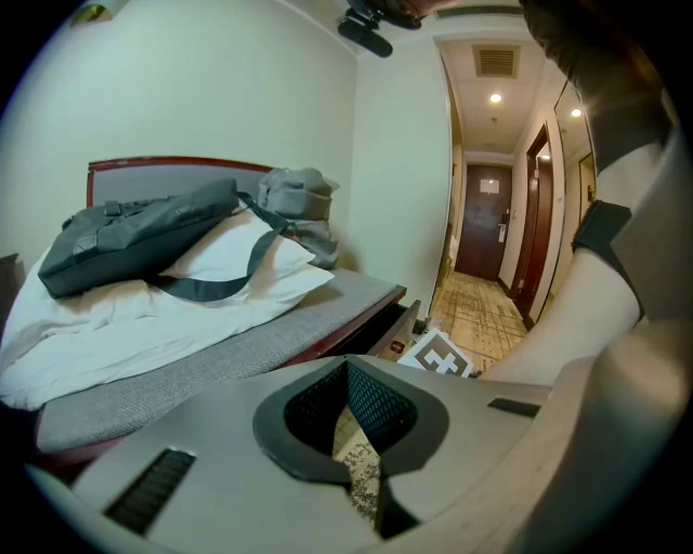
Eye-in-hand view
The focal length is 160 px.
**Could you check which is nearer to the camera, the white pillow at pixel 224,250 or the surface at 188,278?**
surface at 188,278

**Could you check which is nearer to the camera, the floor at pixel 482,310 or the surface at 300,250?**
surface at 300,250

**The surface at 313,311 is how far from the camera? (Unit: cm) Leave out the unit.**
33.7

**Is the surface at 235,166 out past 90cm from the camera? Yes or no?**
No

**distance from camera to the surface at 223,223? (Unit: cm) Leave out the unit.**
31.6

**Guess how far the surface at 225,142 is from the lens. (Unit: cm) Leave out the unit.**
44.6

